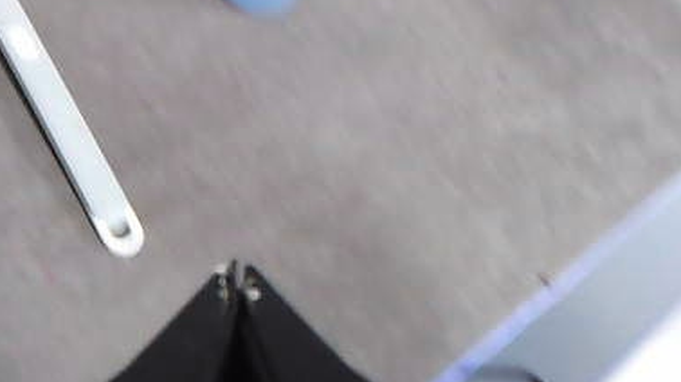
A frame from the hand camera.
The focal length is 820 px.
**In a left-to-right scan of the image, is the handle met after or before the midpoint?**
before

**Suppose a toy car drives from the handle straight to the photo's right side. Does it have to cross the middle of the photo?**
yes

